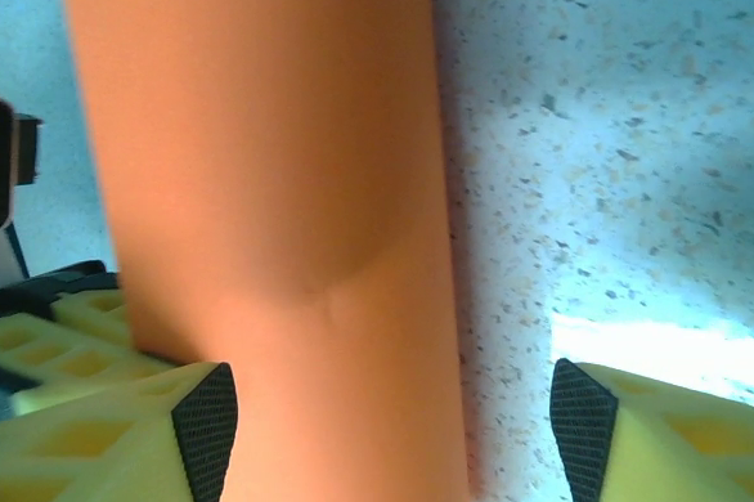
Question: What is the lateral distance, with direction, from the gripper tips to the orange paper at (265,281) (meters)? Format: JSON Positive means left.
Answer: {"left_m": 0.028}

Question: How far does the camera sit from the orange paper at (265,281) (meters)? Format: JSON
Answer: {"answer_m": 0.109}

